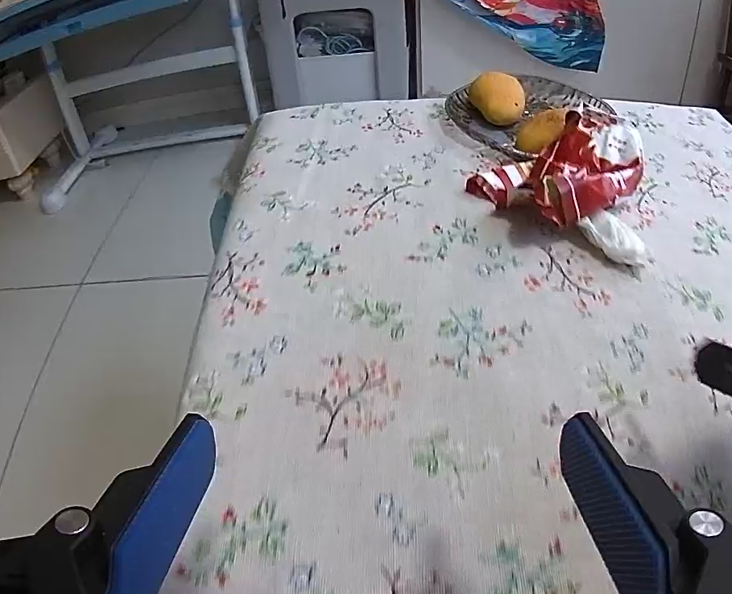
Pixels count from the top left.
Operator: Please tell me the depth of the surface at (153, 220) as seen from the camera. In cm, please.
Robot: About 111.4 cm.
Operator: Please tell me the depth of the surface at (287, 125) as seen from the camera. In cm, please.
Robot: About 42.7 cm.
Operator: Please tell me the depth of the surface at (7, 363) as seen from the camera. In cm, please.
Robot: About 83.2 cm.
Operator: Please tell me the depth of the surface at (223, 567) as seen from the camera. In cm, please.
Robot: About 17.8 cm.
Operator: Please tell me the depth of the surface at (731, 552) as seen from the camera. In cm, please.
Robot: About 5.8 cm.
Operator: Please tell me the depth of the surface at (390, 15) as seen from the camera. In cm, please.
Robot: About 106.9 cm.
